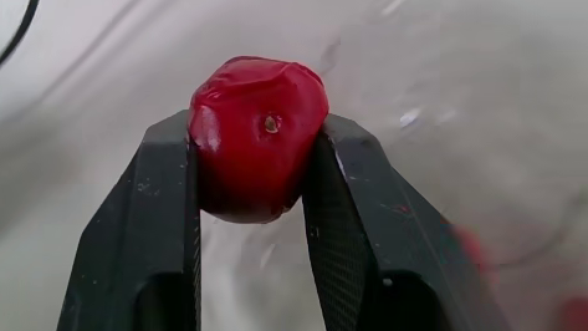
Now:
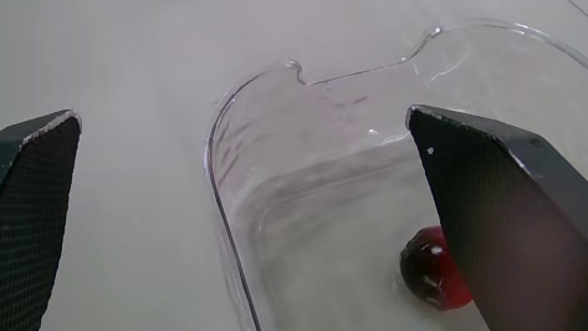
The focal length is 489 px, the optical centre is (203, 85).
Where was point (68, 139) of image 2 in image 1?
on the gripper
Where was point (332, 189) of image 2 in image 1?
hidden
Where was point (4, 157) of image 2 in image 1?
on the gripper
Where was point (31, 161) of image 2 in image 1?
on the gripper
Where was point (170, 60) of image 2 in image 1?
hidden
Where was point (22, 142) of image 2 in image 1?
on the gripper
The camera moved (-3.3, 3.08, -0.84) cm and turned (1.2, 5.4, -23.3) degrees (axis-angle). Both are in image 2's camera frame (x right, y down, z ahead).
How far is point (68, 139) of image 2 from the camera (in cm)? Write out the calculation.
In image 1: it moves with the camera, so can't triangulate
Depth by eye ≈ 9.6 cm
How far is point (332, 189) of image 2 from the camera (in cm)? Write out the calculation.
In image 1: hidden, so can't triangulate
Depth by eye ≈ 23.4 cm
